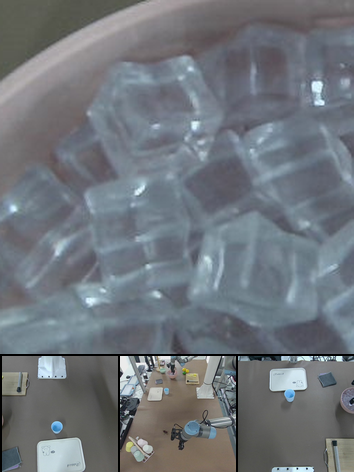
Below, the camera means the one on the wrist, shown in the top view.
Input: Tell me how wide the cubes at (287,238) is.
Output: 31 millimetres
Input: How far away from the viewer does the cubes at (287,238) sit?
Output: 163 millimetres
